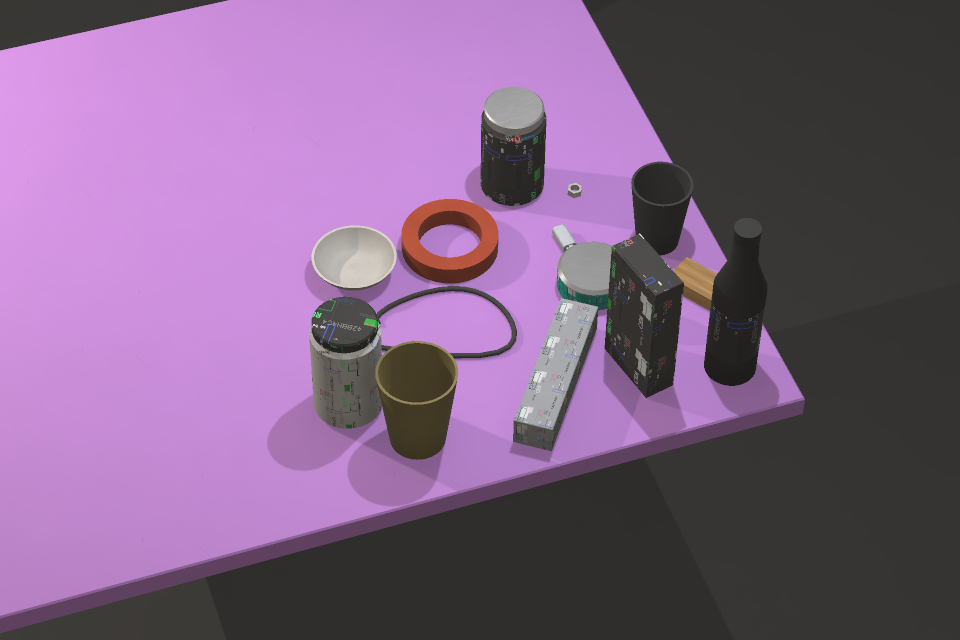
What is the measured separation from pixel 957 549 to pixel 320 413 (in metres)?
1.27

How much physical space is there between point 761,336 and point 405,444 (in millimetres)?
450

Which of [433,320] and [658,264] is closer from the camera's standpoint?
[658,264]

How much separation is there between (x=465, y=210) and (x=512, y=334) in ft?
0.62

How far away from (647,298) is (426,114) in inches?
21.07

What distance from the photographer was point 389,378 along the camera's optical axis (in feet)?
8.95

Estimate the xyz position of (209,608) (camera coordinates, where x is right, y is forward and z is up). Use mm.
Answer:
(-390, 3572, -416)

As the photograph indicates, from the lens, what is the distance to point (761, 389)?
2.82 meters

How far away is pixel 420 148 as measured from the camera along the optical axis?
3071mm

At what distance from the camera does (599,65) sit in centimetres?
317.3

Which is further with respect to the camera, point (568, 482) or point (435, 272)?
point (568, 482)

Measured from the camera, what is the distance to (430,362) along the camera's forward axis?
8.954ft

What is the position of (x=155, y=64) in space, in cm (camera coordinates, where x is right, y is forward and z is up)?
(-41.5, 316.7, 32.7)

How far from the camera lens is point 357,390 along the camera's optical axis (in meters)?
2.72

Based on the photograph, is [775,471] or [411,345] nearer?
[411,345]

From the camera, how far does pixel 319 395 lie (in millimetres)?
2749

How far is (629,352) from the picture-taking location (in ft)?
9.19
